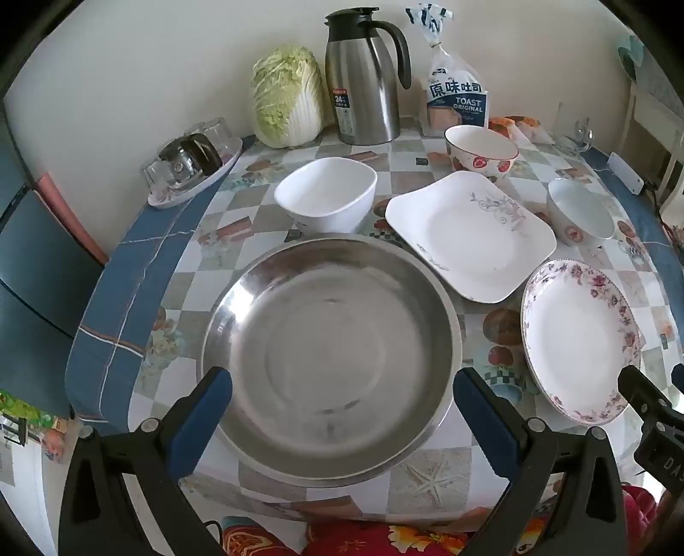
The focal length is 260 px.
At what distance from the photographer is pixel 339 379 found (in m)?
0.222

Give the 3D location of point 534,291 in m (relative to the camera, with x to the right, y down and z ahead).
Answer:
(0.193, -0.003, 0.211)

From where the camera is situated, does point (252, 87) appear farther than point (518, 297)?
Yes

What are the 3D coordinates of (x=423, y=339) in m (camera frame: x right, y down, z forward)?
(0.074, 0.041, 0.228)

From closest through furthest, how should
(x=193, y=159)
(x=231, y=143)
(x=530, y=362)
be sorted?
(x=530, y=362) → (x=193, y=159) → (x=231, y=143)

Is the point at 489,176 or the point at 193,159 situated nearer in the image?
the point at 489,176

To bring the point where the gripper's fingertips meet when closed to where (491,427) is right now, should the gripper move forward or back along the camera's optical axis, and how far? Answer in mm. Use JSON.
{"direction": "back", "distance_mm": 62}

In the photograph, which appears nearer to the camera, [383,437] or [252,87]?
[383,437]

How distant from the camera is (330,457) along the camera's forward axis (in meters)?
0.181

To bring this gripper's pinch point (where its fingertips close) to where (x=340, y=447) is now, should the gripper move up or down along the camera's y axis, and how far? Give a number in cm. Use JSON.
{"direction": "down", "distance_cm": 9.0}

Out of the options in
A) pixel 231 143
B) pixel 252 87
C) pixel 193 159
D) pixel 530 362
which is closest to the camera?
pixel 530 362

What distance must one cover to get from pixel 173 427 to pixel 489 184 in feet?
1.266

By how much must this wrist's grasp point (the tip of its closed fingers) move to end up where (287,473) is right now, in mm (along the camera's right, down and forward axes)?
(-39, 95, 25)

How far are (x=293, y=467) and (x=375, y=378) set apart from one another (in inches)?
4.03

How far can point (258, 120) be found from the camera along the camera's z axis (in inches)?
15.39

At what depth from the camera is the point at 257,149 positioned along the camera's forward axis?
0.504 metres

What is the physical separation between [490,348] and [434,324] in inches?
2.41

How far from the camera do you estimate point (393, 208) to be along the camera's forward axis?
0.283m

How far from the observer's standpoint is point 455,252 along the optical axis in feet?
0.873

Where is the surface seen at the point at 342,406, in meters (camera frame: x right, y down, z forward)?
(0.001, 0.095, 0.209)

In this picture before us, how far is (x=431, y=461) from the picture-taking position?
0.170 m

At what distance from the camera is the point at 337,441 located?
0.192m

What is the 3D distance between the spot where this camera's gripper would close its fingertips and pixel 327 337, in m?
0.116

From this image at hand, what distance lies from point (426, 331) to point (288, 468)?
0.166m

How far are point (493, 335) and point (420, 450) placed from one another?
0.124m

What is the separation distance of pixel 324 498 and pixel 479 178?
15.75 inches

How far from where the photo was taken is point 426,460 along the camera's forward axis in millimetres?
171
